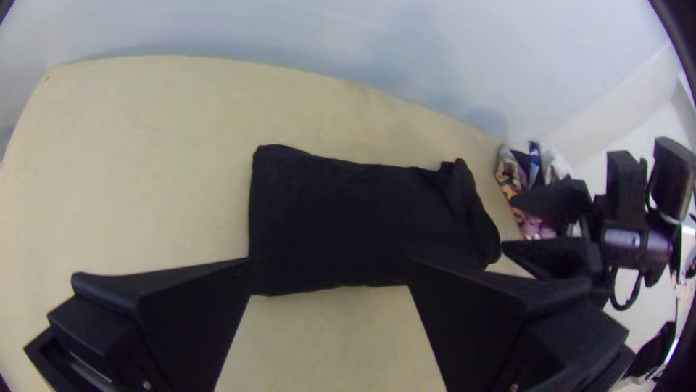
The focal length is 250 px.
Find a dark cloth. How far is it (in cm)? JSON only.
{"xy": [388, 213], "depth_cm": 26.7}
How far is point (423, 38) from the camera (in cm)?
34.3
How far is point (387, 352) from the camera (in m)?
0.248
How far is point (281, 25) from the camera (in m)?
0.299
